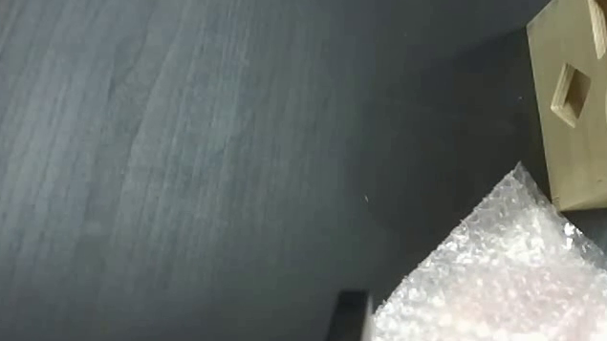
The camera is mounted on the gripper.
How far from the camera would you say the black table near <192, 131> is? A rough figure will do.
approximately 453 mm

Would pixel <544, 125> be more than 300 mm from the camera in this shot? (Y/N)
Y

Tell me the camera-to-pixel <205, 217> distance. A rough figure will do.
approximately 440 mm

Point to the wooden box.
<598, 131>

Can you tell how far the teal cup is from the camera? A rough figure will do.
teal cup not found

